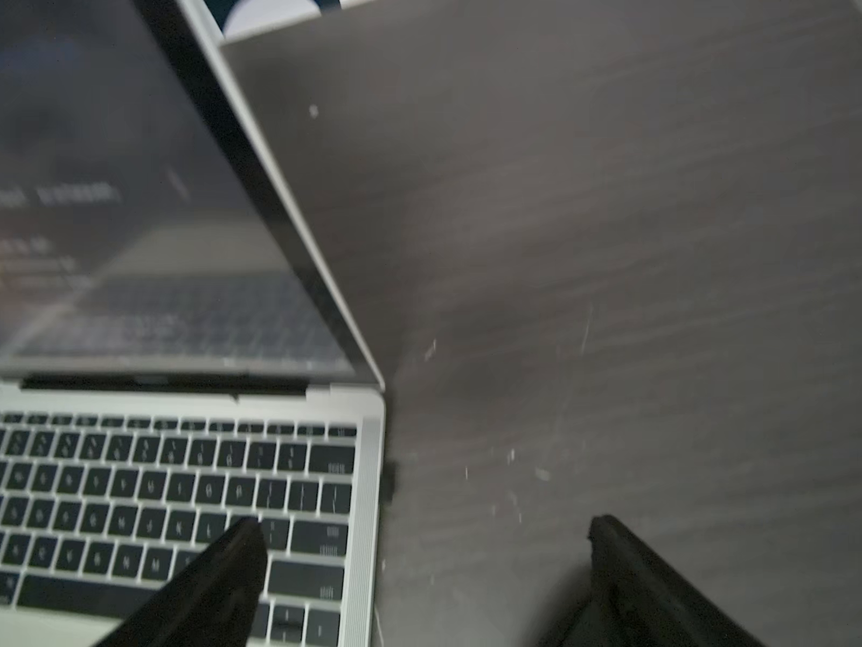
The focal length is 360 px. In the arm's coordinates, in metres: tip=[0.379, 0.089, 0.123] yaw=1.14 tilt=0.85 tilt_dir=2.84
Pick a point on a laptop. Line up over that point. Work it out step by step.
Laptop: pixel (327, 399)
Spot straight below the gripper: (463, 507)
Gap right in the picture ≈ -0.080 m
Gap up in the picture ≈ 0.055 m
Picture right, in the arm's axes = (cos(yaw), sin(yaw)) = (cos(1.14), sin(1.14)) = (0.418, 0.909)
Picture up, in the arm's axes = (-sin(yaw), cos(yaw)) = (-0.909, 0.418)
Move = gap right * picture right + gap up * picture up = -0.080 * (0.418, 0.909) + 0.055 * (-0.909, 0.418) = (-0.083, -0.050) m
Goal = tip + move = (0.379, 0.089) + (-0.083, -0.050) = (0.296, 0.039) m
Length of the move = sqrt((-0.083)^2 + (-0.050)^2) = 0.097 m
Lined up already (within 0.02 m)? 0.097 >= 0.02, so no
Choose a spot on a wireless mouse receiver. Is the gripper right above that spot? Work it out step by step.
Wireless mouse receiver: pixel (390, 481)
Spot straight below the gripper: (463, 507)
Gap right in the picture ≈ -0.041 m
Gap up in the picture ≈ 0.012 m
Picture right, in the arm's axes = (cos(yaw), sin(yaw)) = (cos(1.14), sin(1.14)) = (0.418, 0.909)
Picture up, in the arm's axes = (-sin(yaw), cos(yaw)) = (-0.909, 0.418)
Move = gap right * picture right + gap up * picture up = -0.041 * (0.418, 0.909) + 0.012 * (-0.909, 0.418) = (-0.028, -0.032) m
Goal = tip + move = (0.379, 0.089) + (-0.028, -0.032) = (0.351, 0.057) m
Length of the move = sqrt((-0.028)^2 + (-0.032)^2) = 0.043 m
Lined up (within 0.02 m)? 0.043 >= 0.02, so no
